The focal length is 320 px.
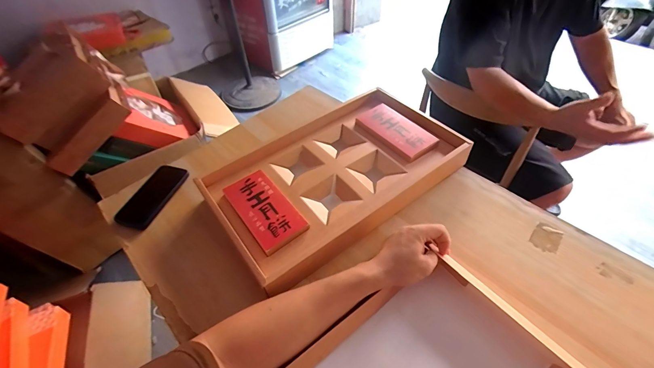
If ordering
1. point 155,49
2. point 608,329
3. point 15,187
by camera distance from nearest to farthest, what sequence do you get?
1. point 608,329
2. point 15,187
3. point 155,49

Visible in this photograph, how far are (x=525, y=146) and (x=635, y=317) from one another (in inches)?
23.02

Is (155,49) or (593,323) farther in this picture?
(155,49)

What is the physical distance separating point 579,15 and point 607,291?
0.90m

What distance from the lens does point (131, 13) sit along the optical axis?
2.13 meters

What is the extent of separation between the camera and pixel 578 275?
0.50m

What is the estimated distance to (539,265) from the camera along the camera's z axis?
517 mm

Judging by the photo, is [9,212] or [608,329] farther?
[9,212]

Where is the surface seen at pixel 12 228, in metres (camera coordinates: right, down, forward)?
(-1.033, 0.147, 1.036)

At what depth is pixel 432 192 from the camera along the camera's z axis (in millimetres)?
623

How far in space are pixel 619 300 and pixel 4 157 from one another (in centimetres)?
145.1

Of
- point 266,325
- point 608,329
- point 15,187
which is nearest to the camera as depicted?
point 266,325

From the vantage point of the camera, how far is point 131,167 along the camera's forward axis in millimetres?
1186

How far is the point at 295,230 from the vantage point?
1.727 feet

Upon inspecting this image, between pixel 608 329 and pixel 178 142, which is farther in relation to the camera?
pixel 178 142

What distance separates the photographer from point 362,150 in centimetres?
66.4

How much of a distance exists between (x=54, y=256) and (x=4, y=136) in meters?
0.54

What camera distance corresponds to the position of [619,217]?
1.48 meters

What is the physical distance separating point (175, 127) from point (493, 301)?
1.31 metres

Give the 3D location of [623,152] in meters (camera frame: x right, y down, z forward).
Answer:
(1.752, -0.185, 1.862)

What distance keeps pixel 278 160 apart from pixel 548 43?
0.96m

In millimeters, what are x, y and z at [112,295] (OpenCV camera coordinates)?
(-822, 426, 1207)

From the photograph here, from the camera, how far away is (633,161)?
1.83m
